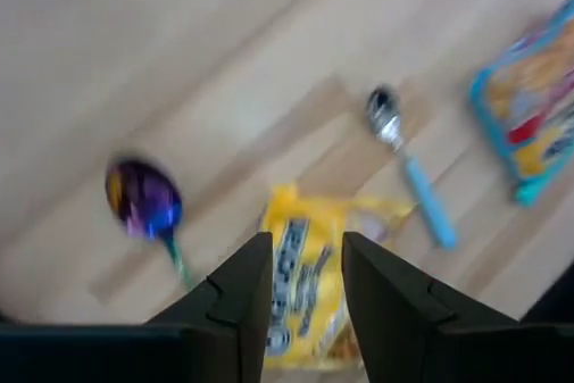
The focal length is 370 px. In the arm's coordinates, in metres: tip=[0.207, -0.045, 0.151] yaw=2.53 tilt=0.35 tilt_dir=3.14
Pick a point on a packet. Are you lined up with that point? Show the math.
Packet: at (549, 91)
Where the gripper would land: (225, 176)
Offset right in the picture ~ 0.253 m
Offset up in the picture ~ 0.061 m
Picture right, in the arm's axes = (cos(yaw), sin(yaw)) = (cos(2.53), sin(2.53)) = (-0.819, 0.574)
Picture up, in the arm's axes = (-sin(yaw), cos(yaw)) = (-0.574, -0.819)
Move = offset right * picture right + offset up * picture up = 0.253 * (-0.819, 0.574) + 0.061 * (-0.574, -0.819) = (-0.242, 0.095) m
Goal = tip + move = (0.207, -0.045) + (-0.242, 0.095) = (-0.035, 0.050) m
Length of the move = sqrt((-0.242)**2 + 0.095**2) = 0.260 m
Lined up (within 0.02 m)? 0.260 >= 0.02, so no
